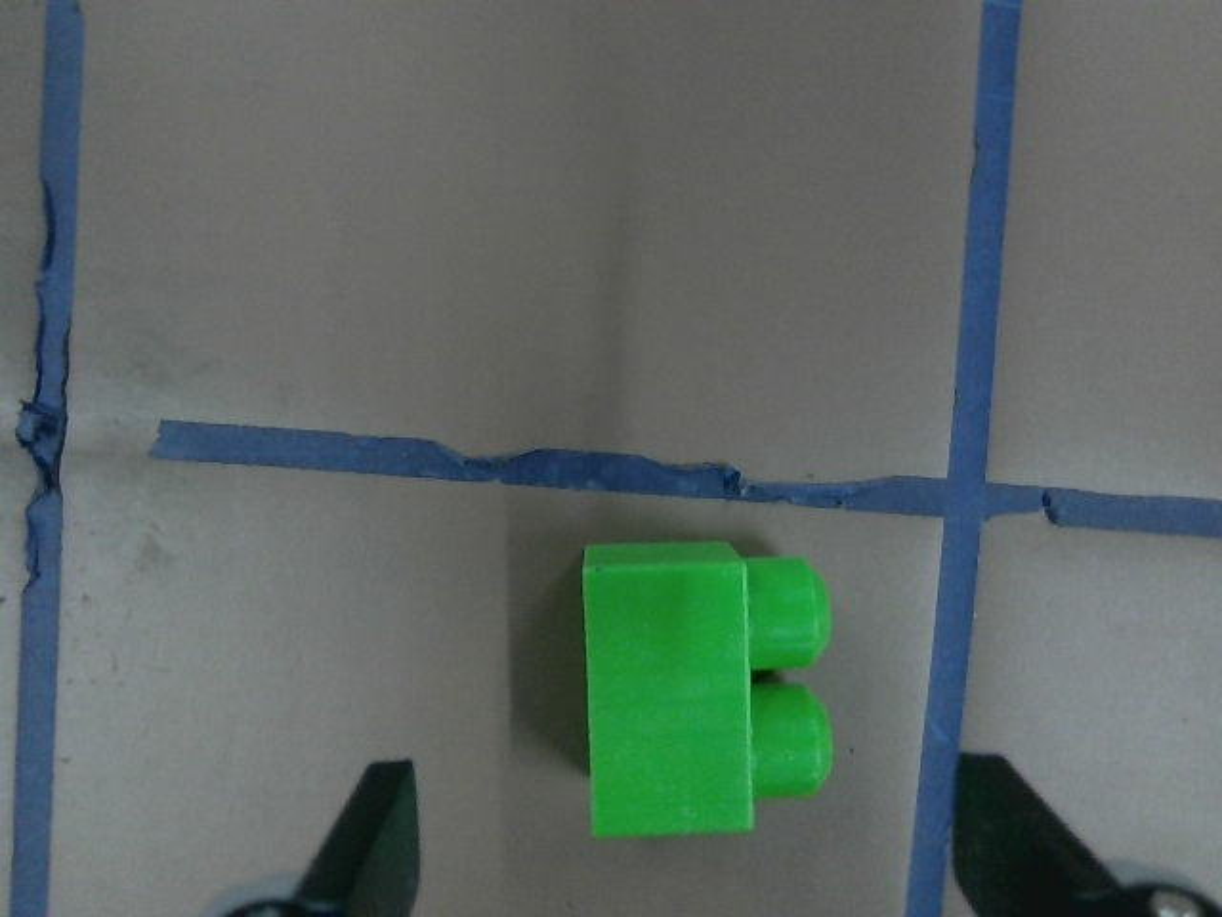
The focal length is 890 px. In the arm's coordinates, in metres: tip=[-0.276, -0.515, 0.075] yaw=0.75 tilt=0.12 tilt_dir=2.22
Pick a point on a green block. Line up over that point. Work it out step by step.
Green block: pixel (688, 711)
Where the gripper would land: (665, 713)
Offset right in the image ~ 0.006 m
Offset up in the image ~ 0.000 m
Image right, in the arm's axes = (cos(yaw), sin(yaw)) = (cos(0.75), sin(0.75)) = (0.732, 0.682)
Image up, in the arm's axes = (-sin(yaw), cos(yaw)) = (-0.682, 0.732)
Move = offset right * image right + offset up * image up = 0.006 * (0.732, 0.682) + 0.000 * (-0.682, 0.732) = (0.004, 0.004) m
Goal = tip + move = (-0.276, -0.515) + (0.004, 0.004) = (-0.272, -0.511) m
Length of the move = sqrt(0.004**2 + 0.004**2) = 0.006 m
Lined up before the move (within 0.02 m)? 0.006 < 0.02, so yes
